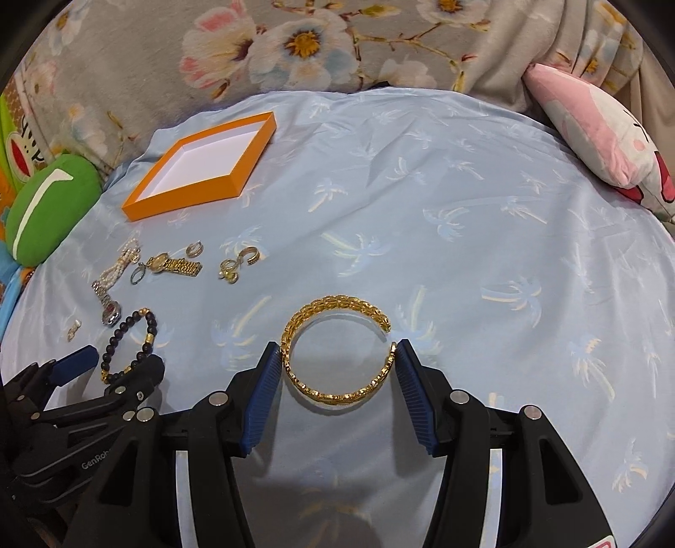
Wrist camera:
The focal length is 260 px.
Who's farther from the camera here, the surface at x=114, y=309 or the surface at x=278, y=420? The surface at x=114, y=309.
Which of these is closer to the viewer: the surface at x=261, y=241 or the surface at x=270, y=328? The surface at x=270, y=328.
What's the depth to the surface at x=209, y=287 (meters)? ~0.183m.
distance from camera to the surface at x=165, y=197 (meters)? ~0.263m.
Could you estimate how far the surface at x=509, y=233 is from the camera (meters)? ~0.186m.
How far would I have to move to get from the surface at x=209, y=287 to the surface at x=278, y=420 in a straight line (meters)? ~0.116m.
